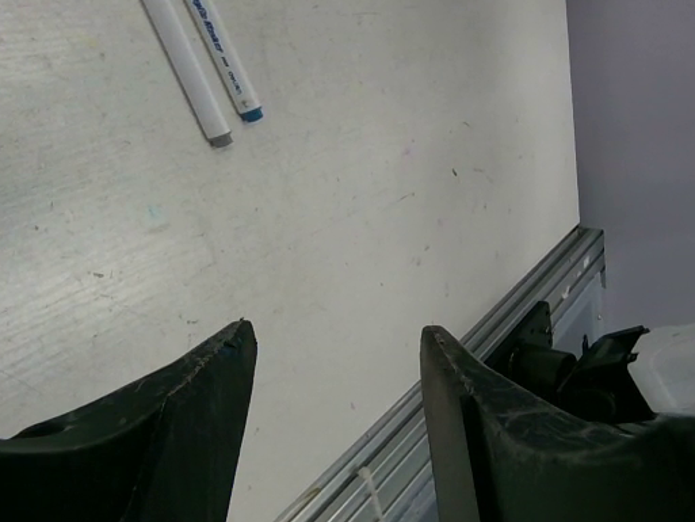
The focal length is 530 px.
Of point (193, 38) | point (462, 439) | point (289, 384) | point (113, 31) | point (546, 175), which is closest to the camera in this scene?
point (462, 439)

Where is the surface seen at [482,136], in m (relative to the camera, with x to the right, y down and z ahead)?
(0.126, -0.115, 0.494)

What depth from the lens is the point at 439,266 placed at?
463 millimetres

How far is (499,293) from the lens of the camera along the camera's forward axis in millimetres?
550

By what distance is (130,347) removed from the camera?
10.43 inches

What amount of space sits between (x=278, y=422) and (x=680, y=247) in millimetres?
605

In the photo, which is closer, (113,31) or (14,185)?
(14,185)

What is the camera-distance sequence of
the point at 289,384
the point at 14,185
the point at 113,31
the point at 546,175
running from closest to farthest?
the point at 14,185, the point at 113,31, the point at 289,384, the point at 546,175

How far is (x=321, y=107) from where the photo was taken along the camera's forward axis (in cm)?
34.4

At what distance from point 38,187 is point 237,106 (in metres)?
0.111

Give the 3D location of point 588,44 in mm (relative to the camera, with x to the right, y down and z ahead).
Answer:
(294, -264, 646)

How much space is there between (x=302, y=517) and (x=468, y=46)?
401 mm

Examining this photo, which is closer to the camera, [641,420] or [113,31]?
[113,31]

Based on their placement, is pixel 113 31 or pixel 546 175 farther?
pixel 546 175

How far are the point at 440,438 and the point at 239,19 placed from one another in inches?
10.35

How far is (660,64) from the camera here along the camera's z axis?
0.610 meters

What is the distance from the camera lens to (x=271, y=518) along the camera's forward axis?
347 millimetres

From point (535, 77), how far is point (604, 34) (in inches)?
5.86

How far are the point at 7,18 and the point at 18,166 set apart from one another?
5.8cm

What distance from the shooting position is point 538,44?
558 mm

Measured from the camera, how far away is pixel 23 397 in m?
0.231

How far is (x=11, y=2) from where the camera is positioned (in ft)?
0.707

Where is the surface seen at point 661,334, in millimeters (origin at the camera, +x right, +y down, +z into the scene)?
(280, 65, 464)
